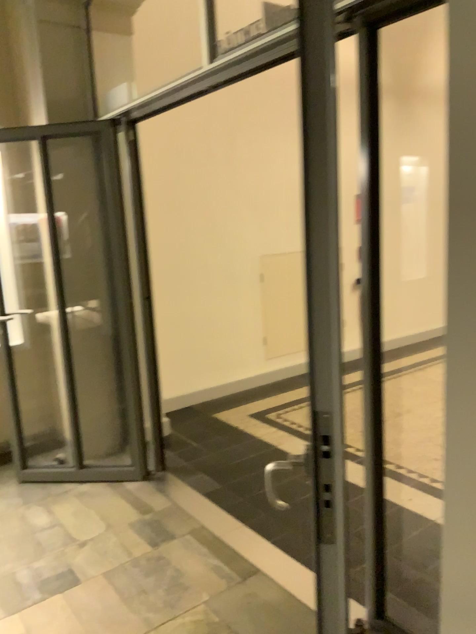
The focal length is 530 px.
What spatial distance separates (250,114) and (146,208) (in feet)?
4.44

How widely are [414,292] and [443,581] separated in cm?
81

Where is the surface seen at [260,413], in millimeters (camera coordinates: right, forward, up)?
(185, 4219, -821)

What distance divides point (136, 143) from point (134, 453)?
228cm

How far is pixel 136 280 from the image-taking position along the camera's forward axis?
318 cm

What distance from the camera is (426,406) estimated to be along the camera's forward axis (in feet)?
5.41

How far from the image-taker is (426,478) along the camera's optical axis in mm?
1684

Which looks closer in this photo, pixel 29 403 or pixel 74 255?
pixel 74 255

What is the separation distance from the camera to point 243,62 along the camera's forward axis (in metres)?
2.10

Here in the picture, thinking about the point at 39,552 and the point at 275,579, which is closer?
the point at 275,579

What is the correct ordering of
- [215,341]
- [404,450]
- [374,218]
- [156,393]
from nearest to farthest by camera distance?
[374,218] → [404,450] → [156,393] → [215,341]

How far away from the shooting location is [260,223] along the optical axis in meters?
4.92

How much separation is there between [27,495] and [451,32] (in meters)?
3.13

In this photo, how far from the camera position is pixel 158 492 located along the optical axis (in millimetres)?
3078

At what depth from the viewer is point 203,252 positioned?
15.0ft

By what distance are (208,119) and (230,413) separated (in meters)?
2.45

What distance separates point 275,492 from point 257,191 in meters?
2.83

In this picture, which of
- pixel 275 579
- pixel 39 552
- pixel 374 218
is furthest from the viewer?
pixel 39 552

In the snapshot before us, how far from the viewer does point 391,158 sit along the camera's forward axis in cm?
174

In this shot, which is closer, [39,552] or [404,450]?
[404,450]

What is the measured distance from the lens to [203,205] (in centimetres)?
452

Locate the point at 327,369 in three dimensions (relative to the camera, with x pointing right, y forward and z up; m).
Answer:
(0.17, 1.00, -0.11)

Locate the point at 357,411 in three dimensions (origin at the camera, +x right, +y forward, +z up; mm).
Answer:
(494, 2193, -416)
